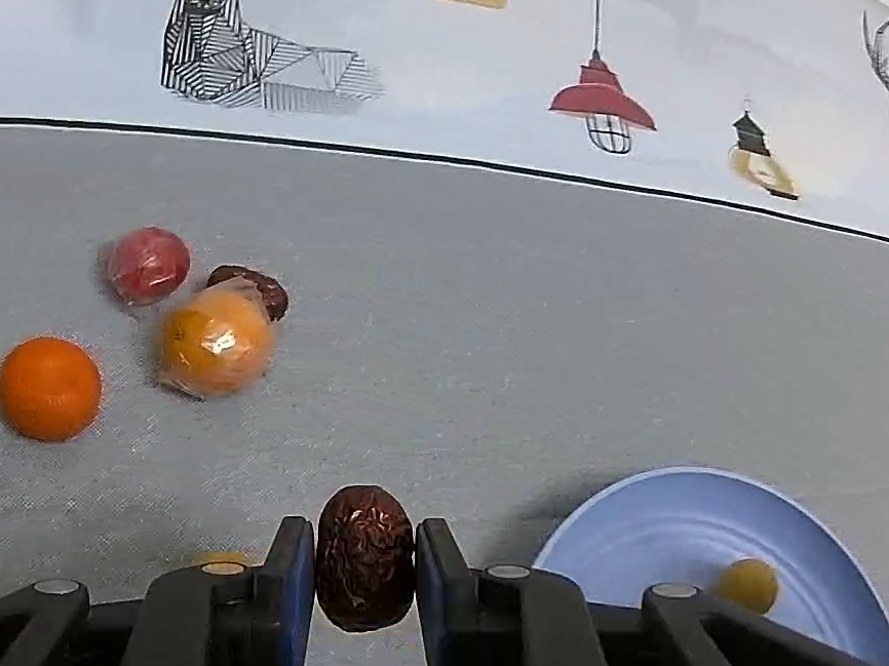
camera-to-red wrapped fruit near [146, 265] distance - 11.4 inches
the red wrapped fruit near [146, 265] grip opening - 1.4 inches
